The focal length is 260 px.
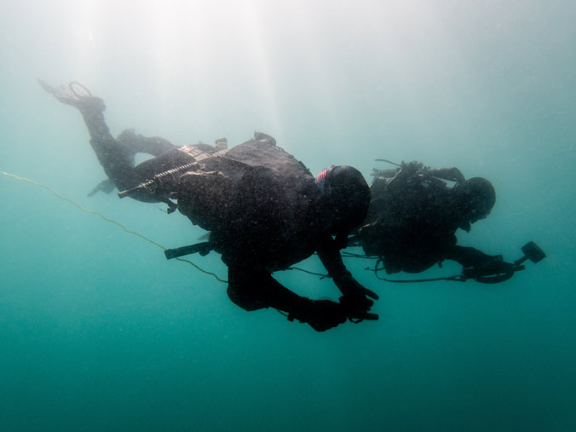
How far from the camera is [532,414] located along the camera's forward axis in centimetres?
4266

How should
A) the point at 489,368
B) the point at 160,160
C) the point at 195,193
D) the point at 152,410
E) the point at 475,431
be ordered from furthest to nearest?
the point at 489,368, the point at 152,410, the point at 475,431, the point at 160,160, the point at 195,193

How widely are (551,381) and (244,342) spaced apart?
240 ft

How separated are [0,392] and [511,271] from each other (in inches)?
3525

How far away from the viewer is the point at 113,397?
2095 inches

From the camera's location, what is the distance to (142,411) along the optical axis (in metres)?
45.9

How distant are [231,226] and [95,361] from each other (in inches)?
3728

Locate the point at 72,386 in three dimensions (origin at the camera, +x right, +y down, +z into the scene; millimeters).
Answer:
(-47885, 37779, 57969)

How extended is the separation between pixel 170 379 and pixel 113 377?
15.8m

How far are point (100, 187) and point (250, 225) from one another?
5902mm

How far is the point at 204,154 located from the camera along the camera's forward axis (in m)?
3.90

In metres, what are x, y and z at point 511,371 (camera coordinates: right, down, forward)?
(48.22, 33.43, 56.38)

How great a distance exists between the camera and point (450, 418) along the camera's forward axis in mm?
38250

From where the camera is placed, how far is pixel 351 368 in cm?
5466

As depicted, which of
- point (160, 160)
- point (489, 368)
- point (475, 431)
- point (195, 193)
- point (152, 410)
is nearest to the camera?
point (195, 193)

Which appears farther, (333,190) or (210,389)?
(210,389)

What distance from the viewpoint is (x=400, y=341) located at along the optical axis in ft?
227

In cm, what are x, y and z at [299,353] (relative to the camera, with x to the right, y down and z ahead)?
(274, 3264, 6222)

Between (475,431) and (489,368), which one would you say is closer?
(475,431)

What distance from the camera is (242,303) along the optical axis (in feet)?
9.32

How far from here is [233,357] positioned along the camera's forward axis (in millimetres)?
70812

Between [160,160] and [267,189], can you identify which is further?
[160,160]

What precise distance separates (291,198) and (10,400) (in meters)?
85.9
